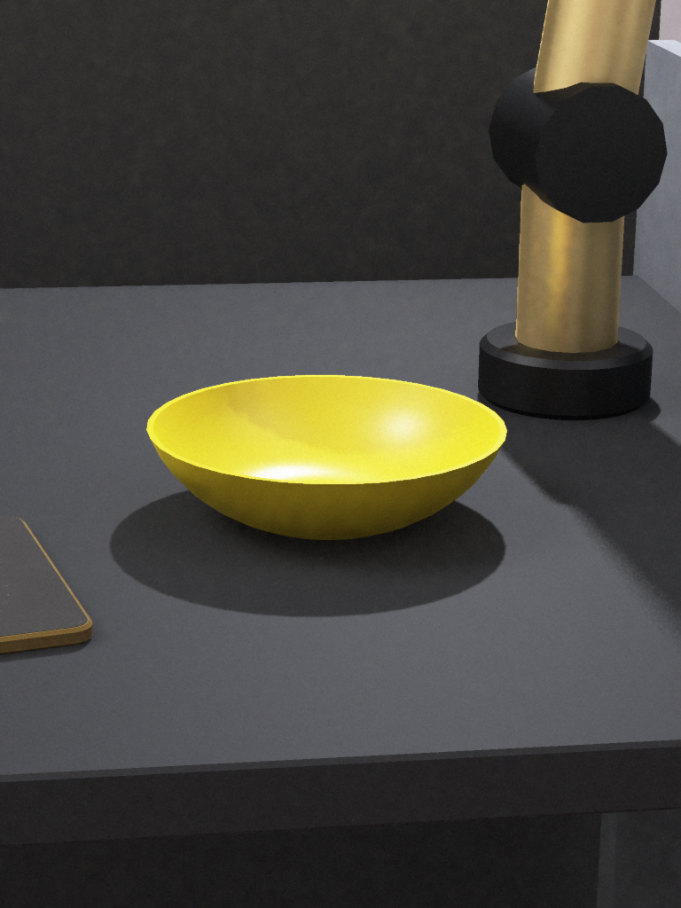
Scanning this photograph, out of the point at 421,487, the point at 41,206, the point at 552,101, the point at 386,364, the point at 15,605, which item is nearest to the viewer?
the point at 15,605

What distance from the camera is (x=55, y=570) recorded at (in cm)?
97.9

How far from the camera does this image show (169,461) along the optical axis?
40.50 inches

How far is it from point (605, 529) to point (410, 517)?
106mm

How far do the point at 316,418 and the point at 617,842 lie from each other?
2.153 feet

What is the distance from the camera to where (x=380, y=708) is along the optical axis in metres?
0.865

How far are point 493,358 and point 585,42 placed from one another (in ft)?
0.609

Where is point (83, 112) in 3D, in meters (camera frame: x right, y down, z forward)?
(-0.180, -0.239, 1.522)

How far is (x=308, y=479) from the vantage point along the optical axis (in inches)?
43.94

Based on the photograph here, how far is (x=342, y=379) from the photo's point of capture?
1148 millimetres

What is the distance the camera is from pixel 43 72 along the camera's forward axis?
1510 mm

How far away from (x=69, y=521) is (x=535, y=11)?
25.73 inches

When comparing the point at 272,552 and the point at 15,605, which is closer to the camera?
the point at 15,605

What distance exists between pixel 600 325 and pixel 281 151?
39.3 centimetres

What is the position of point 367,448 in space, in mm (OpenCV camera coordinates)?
(14, -3, 1133)

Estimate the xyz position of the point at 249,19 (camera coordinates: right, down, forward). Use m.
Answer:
(-0.063, -0.303, 1.519)

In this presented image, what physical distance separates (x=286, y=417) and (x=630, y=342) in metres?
0.234

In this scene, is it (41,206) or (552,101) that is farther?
(41,206)

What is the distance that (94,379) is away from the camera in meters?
1.297

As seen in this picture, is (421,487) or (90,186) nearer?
(421,487)

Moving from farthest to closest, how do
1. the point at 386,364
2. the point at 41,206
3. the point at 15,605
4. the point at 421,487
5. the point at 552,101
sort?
1. the point at 41,206
2. the point at 386,364
3. the point at 552,101
4. the point at 421,487
5. the point at 15,605

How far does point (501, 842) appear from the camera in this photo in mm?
1754

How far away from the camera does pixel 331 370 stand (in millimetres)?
1323
